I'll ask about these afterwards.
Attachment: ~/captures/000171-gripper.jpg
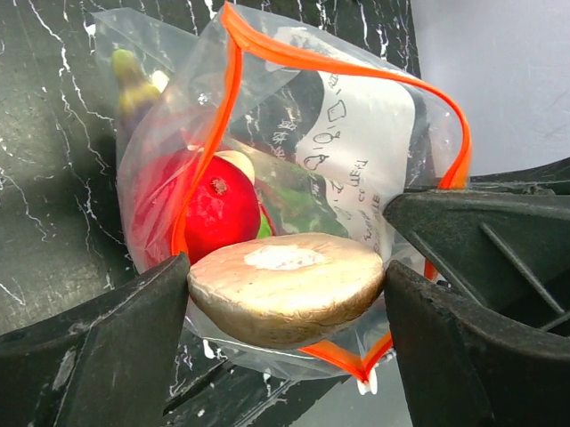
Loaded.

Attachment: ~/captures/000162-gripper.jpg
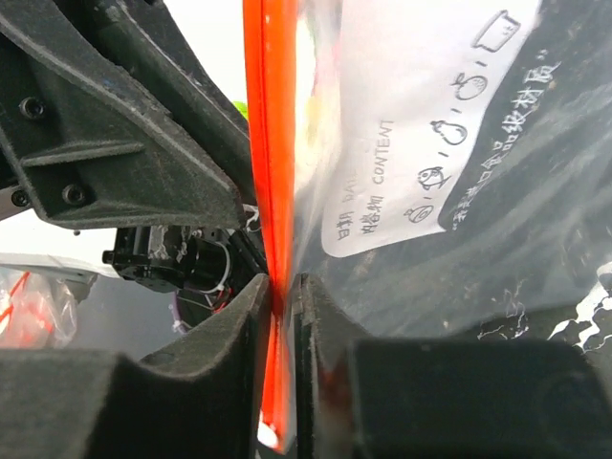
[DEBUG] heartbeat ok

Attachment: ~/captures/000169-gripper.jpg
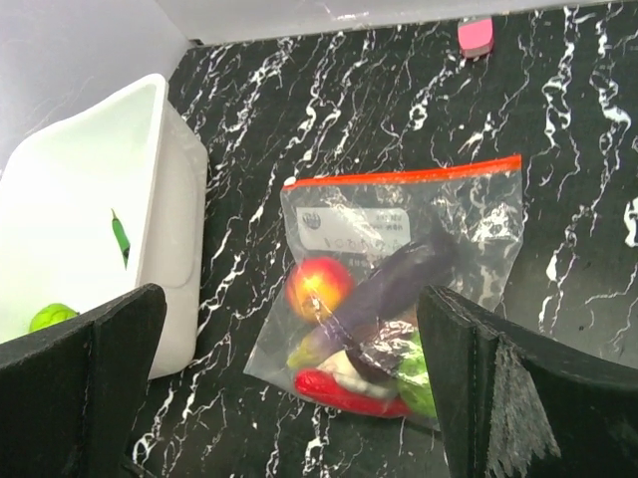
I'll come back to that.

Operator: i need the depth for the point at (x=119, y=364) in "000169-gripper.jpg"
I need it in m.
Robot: It's 0.109 m away.
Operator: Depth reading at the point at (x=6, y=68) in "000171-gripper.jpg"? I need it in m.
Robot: The camera is 0.282 m from the point at (x=6, y=68) in "000171-gripper.jpg".
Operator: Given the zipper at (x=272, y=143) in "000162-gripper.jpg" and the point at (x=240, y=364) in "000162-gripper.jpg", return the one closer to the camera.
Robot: The point at (x=240, y=364) in "000162-gripper.jpg" is closer.
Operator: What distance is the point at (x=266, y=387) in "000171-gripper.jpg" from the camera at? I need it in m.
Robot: Roughly 0.454 m from the viewpoint.
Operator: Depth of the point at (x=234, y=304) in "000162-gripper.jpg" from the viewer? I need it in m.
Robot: 0.110 m, roughly.
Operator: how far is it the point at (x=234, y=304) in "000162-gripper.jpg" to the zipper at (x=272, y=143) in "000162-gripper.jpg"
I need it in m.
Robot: Straight line: 0.043 m.
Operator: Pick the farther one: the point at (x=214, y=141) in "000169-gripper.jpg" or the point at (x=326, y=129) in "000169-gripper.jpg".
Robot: The point at (x=214, y=141) in "000169-gripper.jpg" is more distant.
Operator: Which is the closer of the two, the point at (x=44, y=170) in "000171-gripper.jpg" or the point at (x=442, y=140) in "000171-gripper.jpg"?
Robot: The point at (x=442, y=140) in "000171-gripper.jpg" is nearer.
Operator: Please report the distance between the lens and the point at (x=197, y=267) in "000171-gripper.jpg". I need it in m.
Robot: Roughly 0.137 m.
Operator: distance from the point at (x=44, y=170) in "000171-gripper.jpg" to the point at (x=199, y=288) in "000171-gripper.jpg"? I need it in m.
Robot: Roughly 0.242 m.
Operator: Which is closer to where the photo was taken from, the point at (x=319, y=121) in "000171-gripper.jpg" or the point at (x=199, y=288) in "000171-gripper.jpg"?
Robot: I'd say the point at (x=199, y=288) in "000171-gripper.jpg".
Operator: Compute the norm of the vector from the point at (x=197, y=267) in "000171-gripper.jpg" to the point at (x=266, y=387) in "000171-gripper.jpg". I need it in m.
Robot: That's roughly 0.369 m.
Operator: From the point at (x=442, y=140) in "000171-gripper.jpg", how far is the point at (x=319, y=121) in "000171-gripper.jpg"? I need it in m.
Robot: I'd say 0.045 m.
